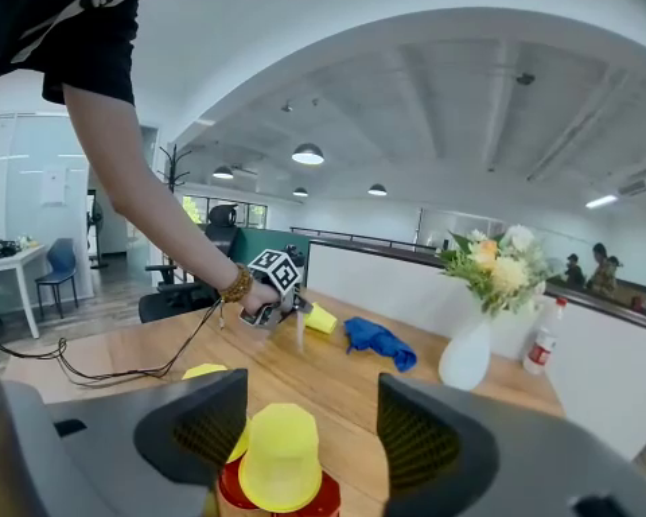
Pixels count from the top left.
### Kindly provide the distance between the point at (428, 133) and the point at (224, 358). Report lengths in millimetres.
5024 millimetres

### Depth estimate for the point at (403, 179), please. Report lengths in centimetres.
532.8 centimetres

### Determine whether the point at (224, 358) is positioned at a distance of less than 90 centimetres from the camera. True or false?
true

